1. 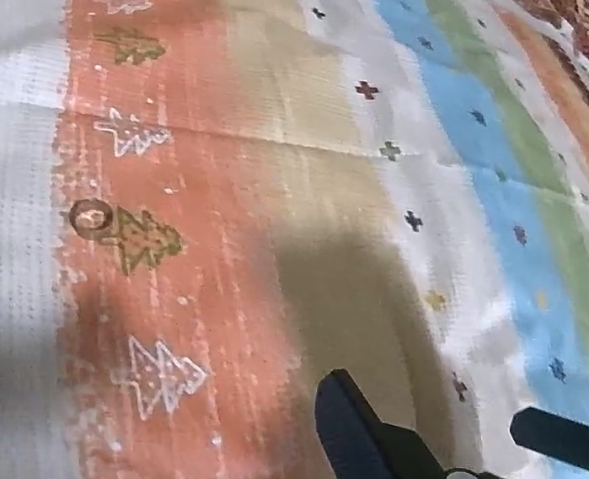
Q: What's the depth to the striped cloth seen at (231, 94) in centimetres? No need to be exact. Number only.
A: 33
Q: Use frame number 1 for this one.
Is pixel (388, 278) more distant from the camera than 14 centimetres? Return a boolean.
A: True
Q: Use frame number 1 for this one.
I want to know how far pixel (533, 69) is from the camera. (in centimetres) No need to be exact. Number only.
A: 70
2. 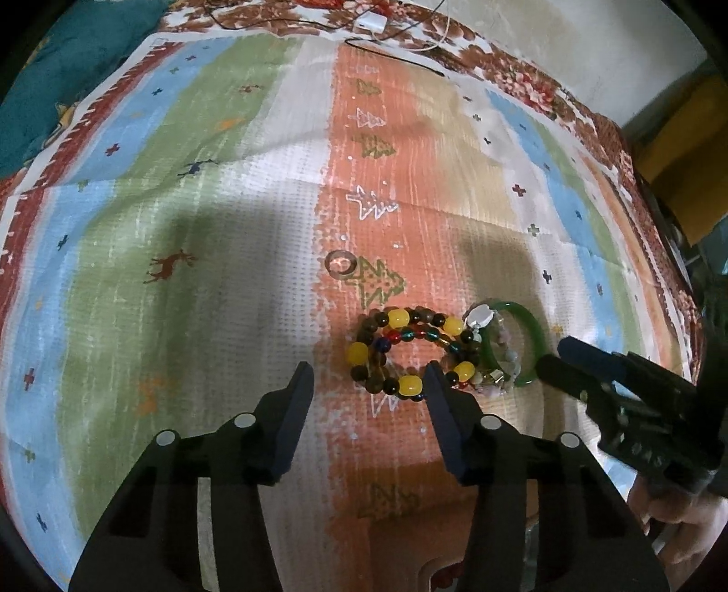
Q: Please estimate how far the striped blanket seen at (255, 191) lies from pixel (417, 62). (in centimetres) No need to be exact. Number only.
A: 46
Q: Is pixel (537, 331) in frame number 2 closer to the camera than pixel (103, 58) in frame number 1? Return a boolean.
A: True
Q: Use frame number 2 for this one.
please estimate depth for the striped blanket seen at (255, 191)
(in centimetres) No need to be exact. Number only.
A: 18
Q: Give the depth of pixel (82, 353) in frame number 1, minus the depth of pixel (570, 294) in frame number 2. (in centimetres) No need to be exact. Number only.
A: -5
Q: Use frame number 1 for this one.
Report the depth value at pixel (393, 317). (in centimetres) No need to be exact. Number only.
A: 31
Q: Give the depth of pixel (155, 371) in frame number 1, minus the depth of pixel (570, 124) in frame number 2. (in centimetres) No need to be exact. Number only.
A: -36
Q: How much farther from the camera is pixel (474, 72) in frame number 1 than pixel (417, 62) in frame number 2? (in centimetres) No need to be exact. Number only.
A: 17
